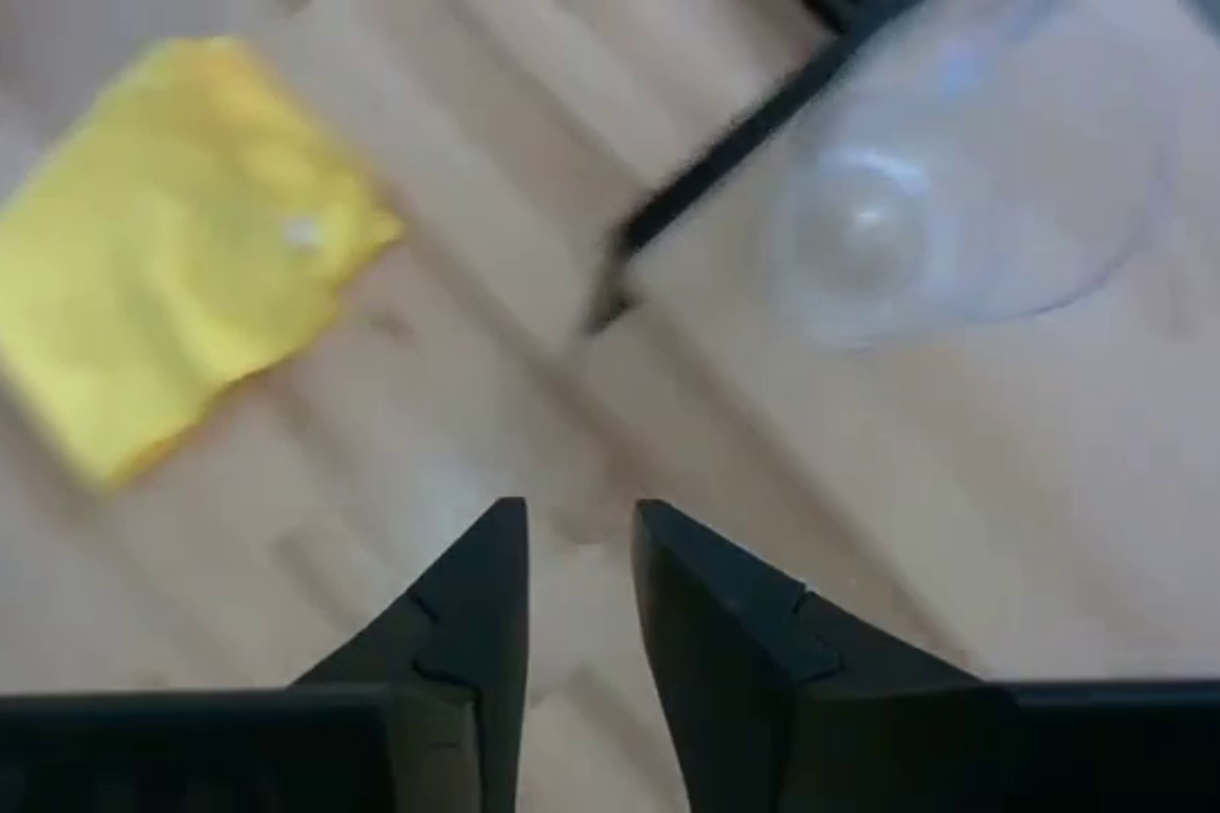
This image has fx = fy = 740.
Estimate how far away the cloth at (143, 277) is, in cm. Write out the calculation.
Physical size ≈ 21.3 cm
Edges: (20, 399), (309, 116)
Size in the image = √((309 − 20)² + (399 − 116)²) = 404 px
Distance from the camera = focal length × physical size ÷ size in the image = 740 × 21.3 ÷ 404 = 39.0 cm
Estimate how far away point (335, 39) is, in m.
0.40
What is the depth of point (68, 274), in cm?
38.5
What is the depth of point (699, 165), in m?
0.21
